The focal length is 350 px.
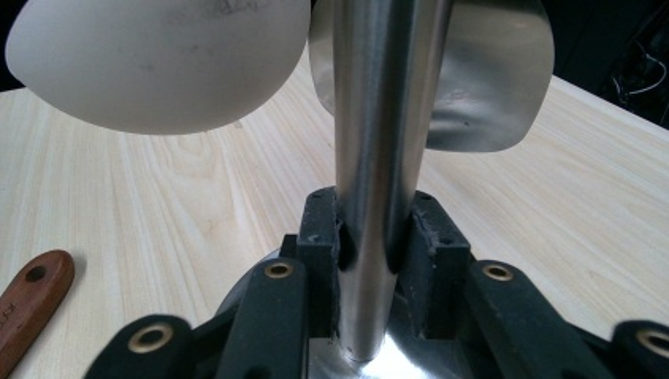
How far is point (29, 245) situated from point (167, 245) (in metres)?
0.084

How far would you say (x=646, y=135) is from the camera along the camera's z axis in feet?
0.910

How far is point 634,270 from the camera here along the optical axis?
0.191 m

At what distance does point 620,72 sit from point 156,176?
1.335 metres

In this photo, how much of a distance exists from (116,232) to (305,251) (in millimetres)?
190

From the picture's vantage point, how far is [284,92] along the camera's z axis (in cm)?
32.7

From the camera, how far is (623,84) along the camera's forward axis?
3.703ft

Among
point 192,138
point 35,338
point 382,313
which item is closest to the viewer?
point 382,313

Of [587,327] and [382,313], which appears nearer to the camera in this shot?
[382,313]

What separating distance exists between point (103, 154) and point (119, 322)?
0.151 meters

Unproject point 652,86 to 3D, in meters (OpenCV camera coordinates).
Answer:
(1.116, -0.362, 1.205)

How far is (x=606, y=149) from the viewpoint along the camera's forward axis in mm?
265

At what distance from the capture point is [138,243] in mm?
206

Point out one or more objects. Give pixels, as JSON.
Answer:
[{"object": "steel blade", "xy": [482, 80]}]

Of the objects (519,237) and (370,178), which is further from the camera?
(519,237)

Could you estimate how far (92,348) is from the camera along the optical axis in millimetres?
163

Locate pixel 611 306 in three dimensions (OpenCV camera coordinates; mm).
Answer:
(143, 61, 176)

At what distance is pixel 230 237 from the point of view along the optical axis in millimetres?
209
